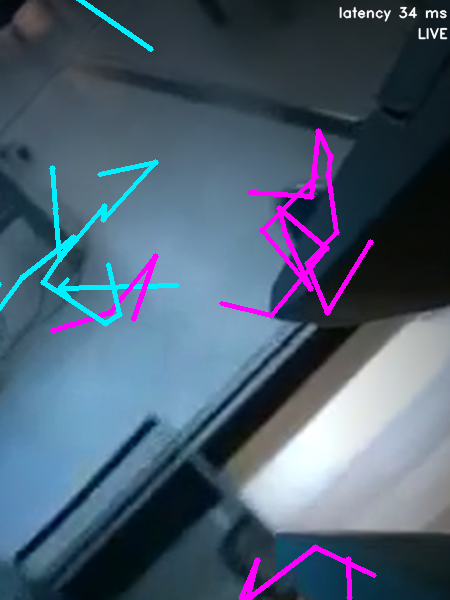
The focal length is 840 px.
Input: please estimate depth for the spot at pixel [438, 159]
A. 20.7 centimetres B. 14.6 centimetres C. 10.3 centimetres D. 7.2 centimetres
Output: D. 7.2 centimetres
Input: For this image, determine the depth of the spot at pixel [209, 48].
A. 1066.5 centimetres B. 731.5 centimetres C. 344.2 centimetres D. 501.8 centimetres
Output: C. 344.2 centimetres
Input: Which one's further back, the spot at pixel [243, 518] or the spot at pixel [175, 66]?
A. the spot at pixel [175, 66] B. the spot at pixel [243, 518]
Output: A. the spot at pixel [175, 66]
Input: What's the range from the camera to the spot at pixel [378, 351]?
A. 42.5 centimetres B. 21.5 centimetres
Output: A. 42.5 centimetres
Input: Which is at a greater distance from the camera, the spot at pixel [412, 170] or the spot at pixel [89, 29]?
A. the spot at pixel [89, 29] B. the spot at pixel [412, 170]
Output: A. the spot at pixel [89, 29]
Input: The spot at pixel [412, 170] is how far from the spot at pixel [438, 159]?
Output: 0.3 centimetres
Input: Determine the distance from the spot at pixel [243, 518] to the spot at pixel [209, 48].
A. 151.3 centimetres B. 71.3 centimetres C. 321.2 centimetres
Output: C. 321.2 centimetres
